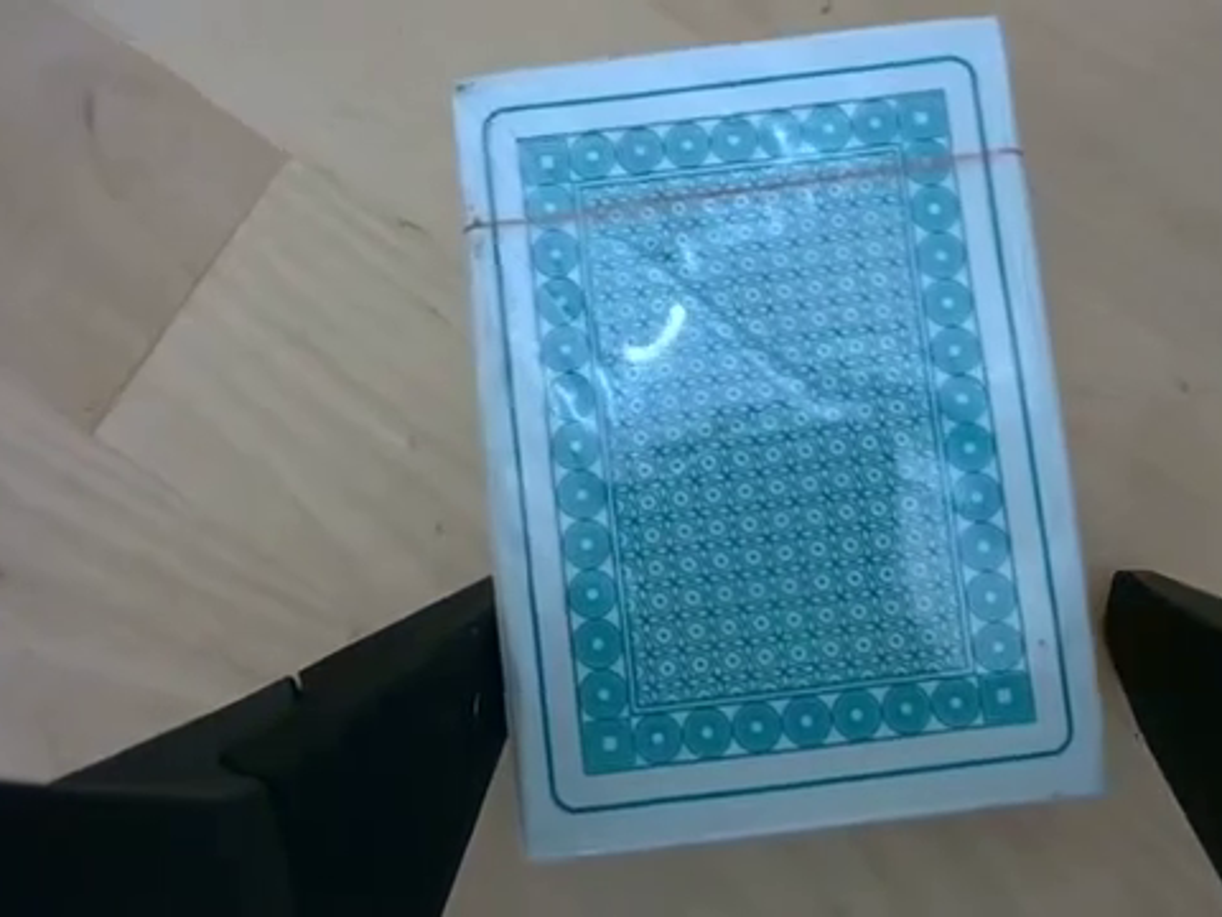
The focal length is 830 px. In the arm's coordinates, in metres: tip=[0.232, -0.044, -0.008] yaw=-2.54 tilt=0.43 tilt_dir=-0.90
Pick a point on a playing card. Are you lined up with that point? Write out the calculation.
Playing card: pixel (790, 556)
Going straight down, the gripper lands at: (815, 600)
Error right in the picture ≈ -0.003 m
Error up in the picture ≈ 0.006 m
Picture right, in the arm's axes = (cos(yaw), sin(yaw)) = (cos(-2.54), sin(-2.54)) = (-0.824, -0.566)
Picture up, in the arm's axes = (-sin(yaw), cos(yaw)) = (0.566, -0.824)
Move = error right × picture right + error up × picture up = -0.003 × (-0.824, -0.566) + 0.006 × (0.566, -0.824) = (0.006, -0.003) m
Goal = tip + move = (0.232, -0.044) + (0.006, -0.003) = (0.238, -0.047) m
Length of the move = √(0.006² + (-0.003)²) = 0.007 m
Lined up (within 0.02 m)? 0.007 < 0.02, so yes
